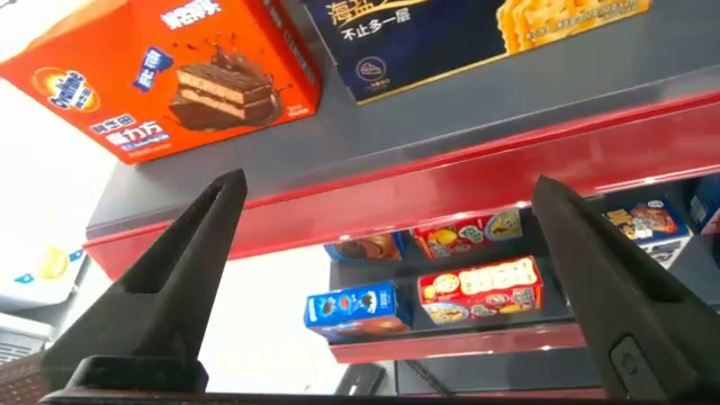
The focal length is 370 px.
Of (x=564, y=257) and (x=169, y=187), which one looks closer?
(x=564, y=257)

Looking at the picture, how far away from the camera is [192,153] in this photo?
0.880ft

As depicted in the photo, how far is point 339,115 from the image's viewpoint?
0.237 meters

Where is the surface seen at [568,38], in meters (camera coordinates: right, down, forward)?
(0.120, -0.095, 0.207)

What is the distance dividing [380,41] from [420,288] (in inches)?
13.77

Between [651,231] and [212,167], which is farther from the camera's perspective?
[651,231]

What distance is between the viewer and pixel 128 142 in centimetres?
26.5

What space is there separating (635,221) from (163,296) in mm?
444

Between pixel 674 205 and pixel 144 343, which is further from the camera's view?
pixel 674 205

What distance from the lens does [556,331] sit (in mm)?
480

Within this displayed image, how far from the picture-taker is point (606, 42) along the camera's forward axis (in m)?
0.196

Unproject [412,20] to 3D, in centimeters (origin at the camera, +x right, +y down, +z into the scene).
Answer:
(3.0, -10.3, 20.4)

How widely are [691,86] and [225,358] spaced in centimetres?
133.5

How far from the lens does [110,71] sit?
0.216 m

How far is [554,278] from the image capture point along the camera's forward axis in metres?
0.501

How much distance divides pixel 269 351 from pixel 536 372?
0.787m

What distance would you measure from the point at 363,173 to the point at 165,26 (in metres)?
0.131

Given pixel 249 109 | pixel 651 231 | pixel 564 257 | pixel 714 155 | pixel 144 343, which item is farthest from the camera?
pixel 651 231

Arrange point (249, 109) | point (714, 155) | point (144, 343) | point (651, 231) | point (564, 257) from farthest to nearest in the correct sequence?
point (651, 231), point (249, 109), point (714, 155), point (564, 257), point (144, 343)

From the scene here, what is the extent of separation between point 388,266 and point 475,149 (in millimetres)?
430

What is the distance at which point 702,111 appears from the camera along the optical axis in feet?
0.544

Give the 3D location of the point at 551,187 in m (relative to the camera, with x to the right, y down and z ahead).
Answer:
(0.059, -0.005, 0.111)

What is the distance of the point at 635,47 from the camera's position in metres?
0.188
